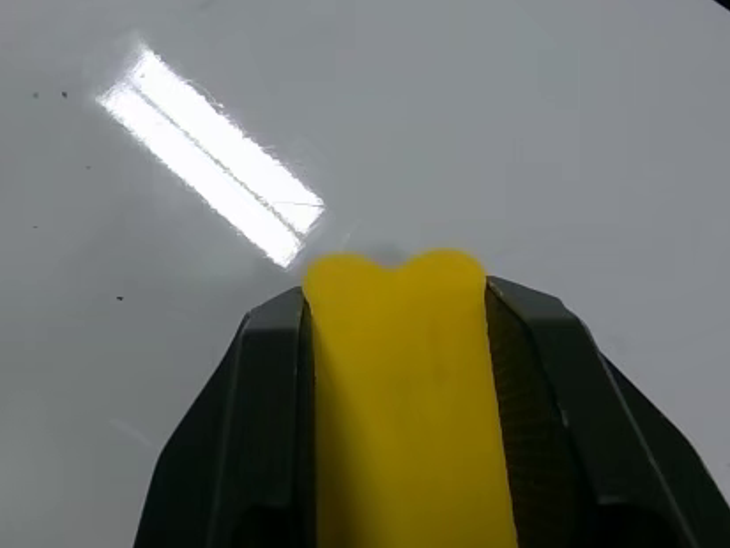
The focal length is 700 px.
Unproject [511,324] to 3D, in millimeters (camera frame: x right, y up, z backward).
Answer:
(17, -6, -84)

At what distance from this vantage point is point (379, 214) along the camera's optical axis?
4.89 inches

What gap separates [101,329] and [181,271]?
16mm

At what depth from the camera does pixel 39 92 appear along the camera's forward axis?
0.124 metres

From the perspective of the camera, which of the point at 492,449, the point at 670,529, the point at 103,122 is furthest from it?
the point at 103,122

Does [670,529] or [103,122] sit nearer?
[670,529]

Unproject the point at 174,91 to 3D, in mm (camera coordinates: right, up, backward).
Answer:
(-35, 34, -125)

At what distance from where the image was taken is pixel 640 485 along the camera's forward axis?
6.4 centimetres

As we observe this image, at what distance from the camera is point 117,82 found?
125 millimetres

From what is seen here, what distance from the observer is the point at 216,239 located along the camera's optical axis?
120 millimetres

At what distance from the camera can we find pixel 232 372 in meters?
0.075

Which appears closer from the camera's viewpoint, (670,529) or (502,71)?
(670,529)

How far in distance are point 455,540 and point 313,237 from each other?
5.7 cm

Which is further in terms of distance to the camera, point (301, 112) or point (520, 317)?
point (301, 112)

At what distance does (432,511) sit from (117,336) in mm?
61

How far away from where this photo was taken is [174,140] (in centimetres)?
12.3

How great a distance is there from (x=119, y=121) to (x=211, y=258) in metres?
0.031

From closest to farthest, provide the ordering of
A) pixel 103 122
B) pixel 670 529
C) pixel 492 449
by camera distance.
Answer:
1. pixel 670 529
2. pixel 492 449
3. pixel 103 122

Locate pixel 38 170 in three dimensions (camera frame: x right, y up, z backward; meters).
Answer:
(-0.058, 0.018, -0.120)

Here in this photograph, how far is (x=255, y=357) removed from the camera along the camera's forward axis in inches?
3.00

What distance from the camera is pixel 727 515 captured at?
6.5 centimetres

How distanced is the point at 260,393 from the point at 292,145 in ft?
0.212
